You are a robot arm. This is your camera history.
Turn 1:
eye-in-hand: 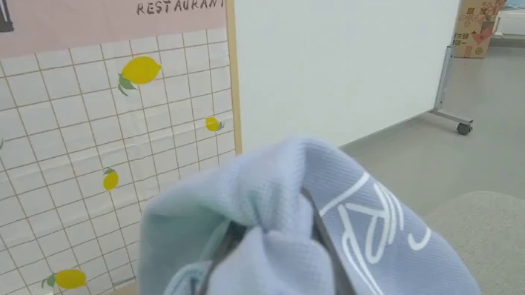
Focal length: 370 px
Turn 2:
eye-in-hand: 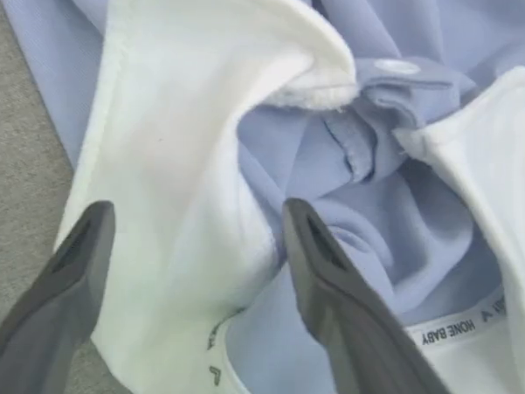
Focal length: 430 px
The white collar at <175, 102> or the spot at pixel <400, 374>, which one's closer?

the spot at pixel <400, 374>

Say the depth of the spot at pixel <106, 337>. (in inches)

roughly 5.6in

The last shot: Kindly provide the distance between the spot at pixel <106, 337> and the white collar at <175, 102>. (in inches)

roughly 3.3in

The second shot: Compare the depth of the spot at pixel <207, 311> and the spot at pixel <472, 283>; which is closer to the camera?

the spot at pixel <207, 311>

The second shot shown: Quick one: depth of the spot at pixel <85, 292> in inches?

roughly 3.2in

